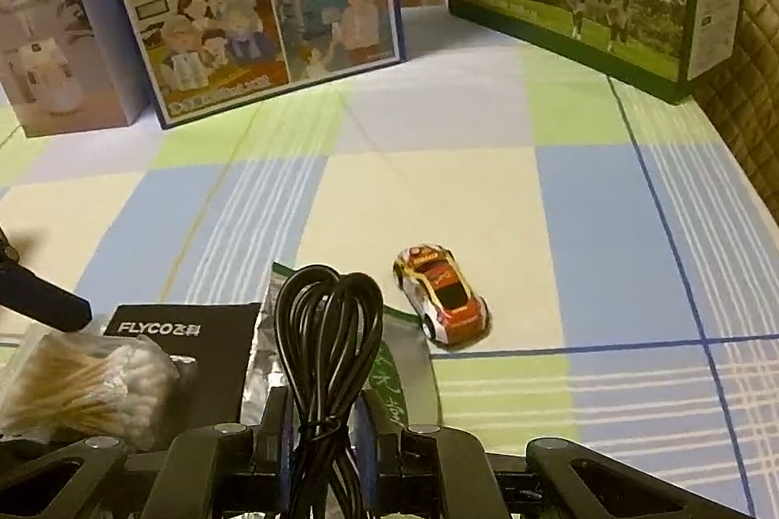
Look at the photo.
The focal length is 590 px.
In image terms, the vertical direction the cardboard box at (48, 16) must move to reach the small orange toy car is down.
the small orange toy car is the destination; in depth from the camera, the cardboard box at (48, 16) goes closer
The side of the image the cardboard box at (48, 16) must move toward to reach the small orange toy car is the right.
